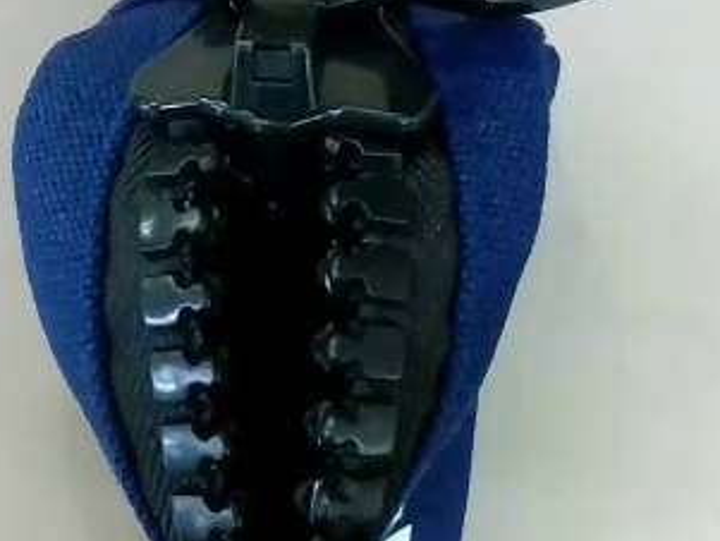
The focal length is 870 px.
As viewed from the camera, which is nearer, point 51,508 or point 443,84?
point 443,84

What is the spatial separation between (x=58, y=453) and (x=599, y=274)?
0.139 metres

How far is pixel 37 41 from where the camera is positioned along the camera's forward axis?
0.573ft

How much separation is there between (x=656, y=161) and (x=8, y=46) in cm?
14.4

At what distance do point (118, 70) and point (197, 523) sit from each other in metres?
0.057

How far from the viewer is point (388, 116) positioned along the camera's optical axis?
98mm

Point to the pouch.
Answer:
(63, 202)

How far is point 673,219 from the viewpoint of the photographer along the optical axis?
0.617 feet

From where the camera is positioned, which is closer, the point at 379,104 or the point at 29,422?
the point at 379,104

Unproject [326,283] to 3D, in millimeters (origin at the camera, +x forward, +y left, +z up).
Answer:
(92, 3, -1)

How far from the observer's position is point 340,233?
93 millimetres

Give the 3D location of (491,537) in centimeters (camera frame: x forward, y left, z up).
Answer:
(21.4, -3.5, -6.7)

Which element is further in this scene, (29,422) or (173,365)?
(29,422)

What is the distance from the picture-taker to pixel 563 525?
21.3 cm

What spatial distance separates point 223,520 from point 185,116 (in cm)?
4.5

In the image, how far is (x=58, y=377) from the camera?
0.200m

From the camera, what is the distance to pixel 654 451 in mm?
206

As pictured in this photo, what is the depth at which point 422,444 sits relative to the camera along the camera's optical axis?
0.331 feet
